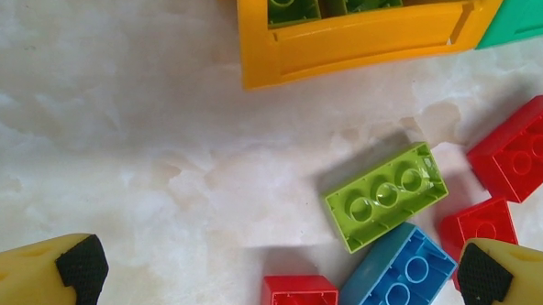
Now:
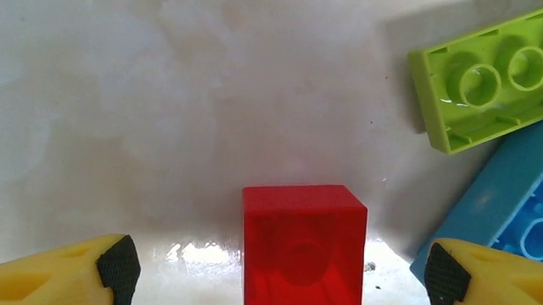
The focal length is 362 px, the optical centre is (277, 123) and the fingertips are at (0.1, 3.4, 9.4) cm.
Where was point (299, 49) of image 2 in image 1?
[252, 195]
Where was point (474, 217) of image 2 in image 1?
[361, 281]
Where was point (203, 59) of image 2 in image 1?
[196, 209]
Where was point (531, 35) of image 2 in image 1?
[389, 172]
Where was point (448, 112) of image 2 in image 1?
[348, 227]
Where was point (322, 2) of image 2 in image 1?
[262, 166]
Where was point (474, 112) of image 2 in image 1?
[361, 225]
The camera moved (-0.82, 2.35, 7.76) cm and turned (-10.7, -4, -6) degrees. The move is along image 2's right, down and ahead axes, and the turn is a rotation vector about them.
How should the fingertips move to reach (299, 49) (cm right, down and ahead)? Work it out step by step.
Match in image 1: (252, 195)
Lens distortion: small
With the camera's turn undone = (252, 195) rotated by (10.7, 4, 6) degrees = (274, 125)
Parallax in y = 125 - 49 = 76 px
Pixels from centre = 125 - 123 = 2 px
Depth = (focal length * move down - pixels from centre * move ahead) / parallax = (362 * 2.35 - 2 * 7.76) / 76 = (850.7 - 15.52) / 76 = 835.18 / 76 = 11.0 cm
Right of the camera = (x - centre x) * depth / focal length = (299 - 277) * 11.0 / 362 = 0.7 cm
Down from the camera = (y - centre y) * depth / focal length = (49 - 123) * 11.0 / 362 = -2.2 cm
Offset = (right, down, depth) - fingertips = (0.7, -2.2, 11.0) - (0.1, 3.4, 9.4) = (0.6, -5.6, 1.6) cm
Between the fingers? no
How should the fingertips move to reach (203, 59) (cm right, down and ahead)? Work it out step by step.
Match in image 1: (196, 209)
Lens distortion: small
With the camera's turn undone = (196, 209) rotated by (10.7, 4, 6) degrees = (219, 132)
Parallax in y = 132 - 59 = 73 px
Pixels from centre = 132 - 123 = 9 px
Depth = (focal length * move down - pixels from centre * move ahead) / parallax = (362 * 2.35 - 9 * 7.76) / 73 = (850.7 - 69.84) / 73 = 780.86 / 73 = 10.7 cm
Right of the camera = (x - centre x) * depth / focal length = (203 - 277) * 10.7 / 362 = -2.2 cm
Down from the camera = (y - centre y) * depth / focal length = (59 - 123) * 10.7 / 362 = -1.9 cm
Offset = (right, down, depth) - fingertips = (-2.2, -1.9, 10.7) - (0.1, 3.4, 9.4) = (-2.3, -5.3, 1.3) cm
Between the fingers? no
